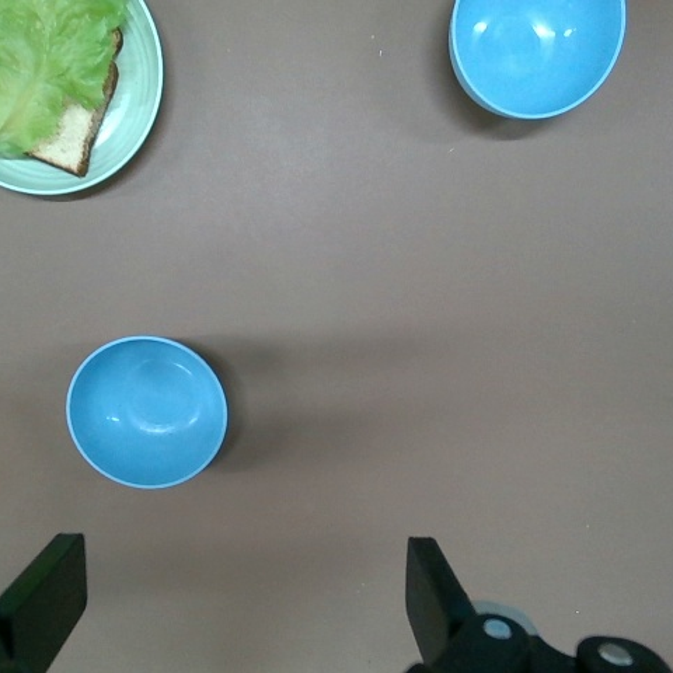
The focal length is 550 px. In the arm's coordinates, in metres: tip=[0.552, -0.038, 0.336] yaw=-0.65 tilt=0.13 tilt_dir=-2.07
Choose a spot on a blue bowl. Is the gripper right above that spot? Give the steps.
Blue bowl: at (146, 403)
Where the gripper would land: (264, 331)
Offset right in the picture ≈ -0.110 m
Offset up in the picture ≈ -0.061 m
Picture right, in the arm's axes = (cos(yaw), sin(yaw)) = (cos(-0.65), sin(-0.65)) = (0.796, -0.605)
Picture up, in the arm's axes = (-sin(yaw), cos(yaw)) = (0.605, 0.796)
Move = offset right × picture right + offset up × picture up = -0.110 × (0.796, -0.605) + (-0.061) × (0.605, 0.796) = (-0.124, 0.018) m
Target = tip + move = (0.552, -0.038) + (-0.124, 0.018) = (0.428, -0.020) m
Length of the move = √((-0.124)² + 0.018²) = 0.125 m
Lined up (within 0.02 m)? 0.125 ≥ 0.02, so no
